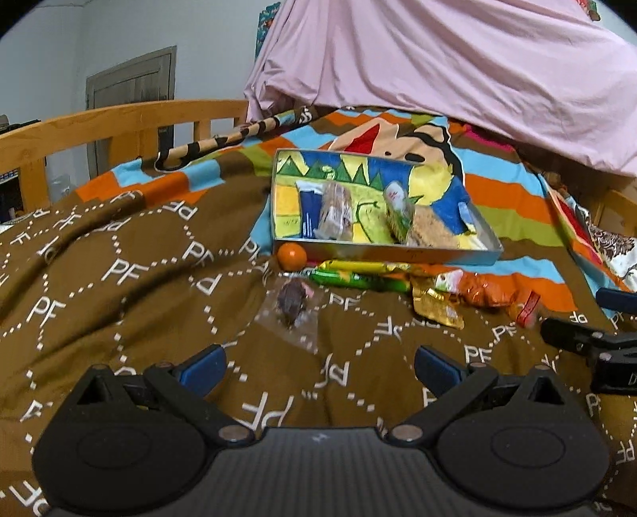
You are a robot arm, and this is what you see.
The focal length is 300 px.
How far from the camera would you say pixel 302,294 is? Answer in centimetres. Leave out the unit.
27.8
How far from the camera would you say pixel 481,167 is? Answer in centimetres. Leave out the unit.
56.0
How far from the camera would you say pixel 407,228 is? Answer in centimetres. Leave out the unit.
35.7
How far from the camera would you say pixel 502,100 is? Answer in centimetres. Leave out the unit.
56.7
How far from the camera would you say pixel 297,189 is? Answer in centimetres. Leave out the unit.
46.4
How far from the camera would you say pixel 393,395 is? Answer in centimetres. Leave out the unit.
18.1
